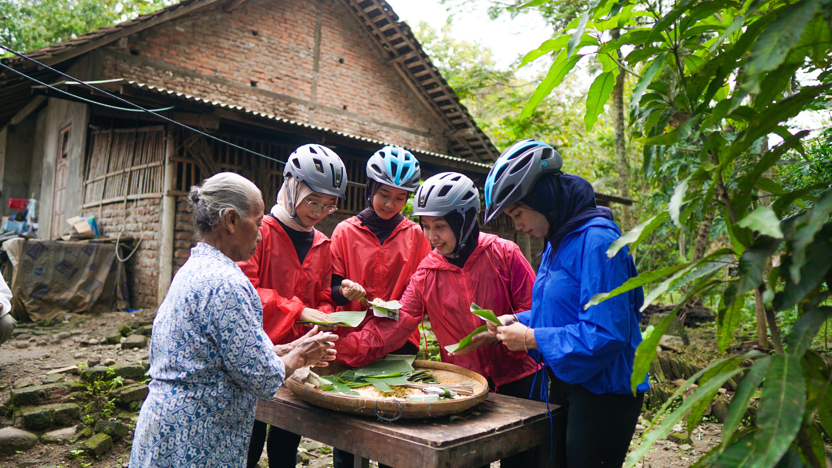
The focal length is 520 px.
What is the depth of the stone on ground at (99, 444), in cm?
431.2
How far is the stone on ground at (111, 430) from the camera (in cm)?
453.1
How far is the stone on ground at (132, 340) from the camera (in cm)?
686.3
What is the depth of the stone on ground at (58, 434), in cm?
446.9
